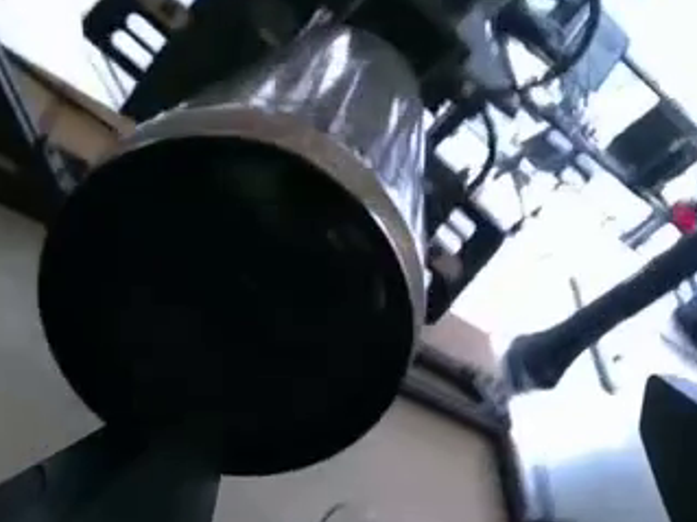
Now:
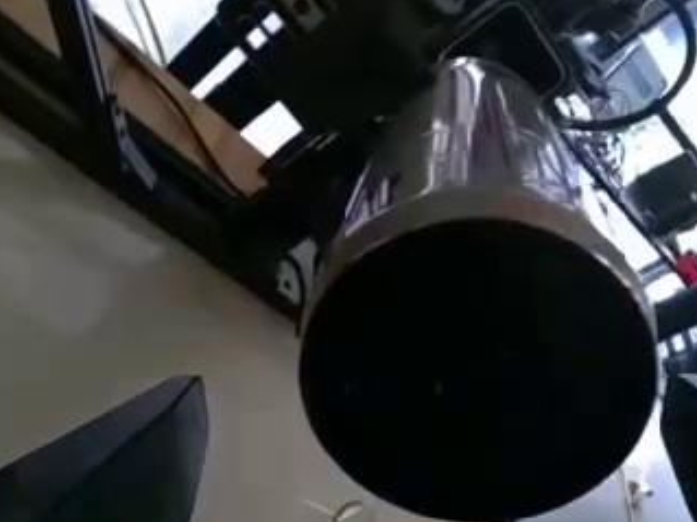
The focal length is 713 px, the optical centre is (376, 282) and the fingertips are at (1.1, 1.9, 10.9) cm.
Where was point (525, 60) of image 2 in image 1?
[408, 28]
